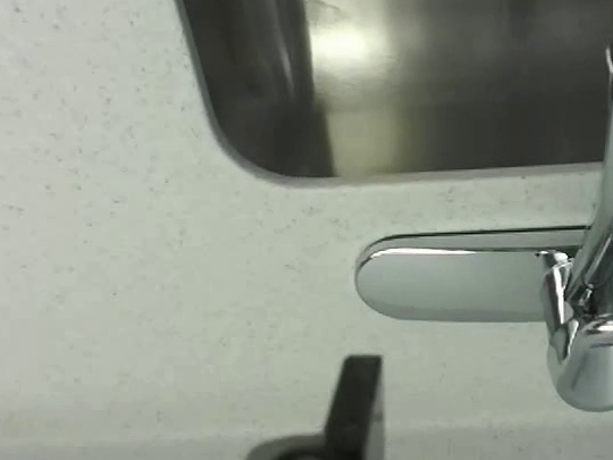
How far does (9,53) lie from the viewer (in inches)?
16.81

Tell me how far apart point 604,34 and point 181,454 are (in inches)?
16.06

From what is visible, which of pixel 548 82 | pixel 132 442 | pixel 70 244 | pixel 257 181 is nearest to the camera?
pixel 257 181

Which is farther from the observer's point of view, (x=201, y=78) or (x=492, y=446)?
(x=492, y=446)

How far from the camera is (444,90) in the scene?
55.3cm

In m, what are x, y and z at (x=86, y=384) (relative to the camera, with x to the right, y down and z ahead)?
(-0.143, 0.103, 0.577)

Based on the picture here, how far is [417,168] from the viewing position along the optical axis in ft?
1.496

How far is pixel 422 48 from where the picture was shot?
55.3 centimetres

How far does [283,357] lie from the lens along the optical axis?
21.26 inches

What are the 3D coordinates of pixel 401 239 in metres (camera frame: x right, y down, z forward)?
(0.054, 0.005, 0.467)

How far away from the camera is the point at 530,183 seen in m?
0.432

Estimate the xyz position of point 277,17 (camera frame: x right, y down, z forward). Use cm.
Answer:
(-1.6, -13.4, 54.3)

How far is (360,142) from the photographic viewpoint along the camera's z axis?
511 mm

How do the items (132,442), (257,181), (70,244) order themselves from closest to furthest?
(257,181) < (70,244) < (132,442)

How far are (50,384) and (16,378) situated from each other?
22 millimetres

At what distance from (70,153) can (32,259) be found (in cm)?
8.3

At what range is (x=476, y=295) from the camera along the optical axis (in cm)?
47.3

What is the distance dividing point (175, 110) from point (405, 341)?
0.651 feet

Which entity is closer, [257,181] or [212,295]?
[257,181]

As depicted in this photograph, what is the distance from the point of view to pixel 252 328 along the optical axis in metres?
0.527

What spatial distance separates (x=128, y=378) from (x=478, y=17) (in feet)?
1.078

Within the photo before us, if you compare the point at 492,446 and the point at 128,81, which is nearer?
the point at 128,81

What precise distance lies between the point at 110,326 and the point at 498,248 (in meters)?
0.247
